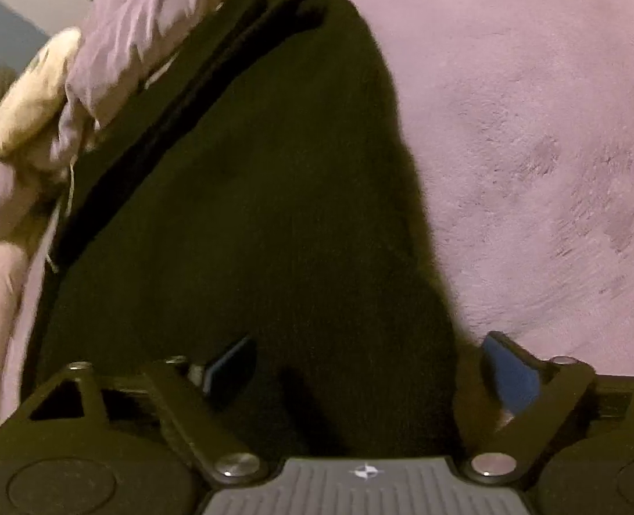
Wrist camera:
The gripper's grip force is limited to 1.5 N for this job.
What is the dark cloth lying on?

A pinkish-purple soft cover

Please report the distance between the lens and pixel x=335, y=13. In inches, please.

10 inches

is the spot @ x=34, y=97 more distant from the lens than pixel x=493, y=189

yes

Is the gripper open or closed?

The gripper is open, with its two fingers apart.

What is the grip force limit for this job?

The grip force limit is 1.5 N.

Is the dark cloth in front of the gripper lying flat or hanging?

Flat

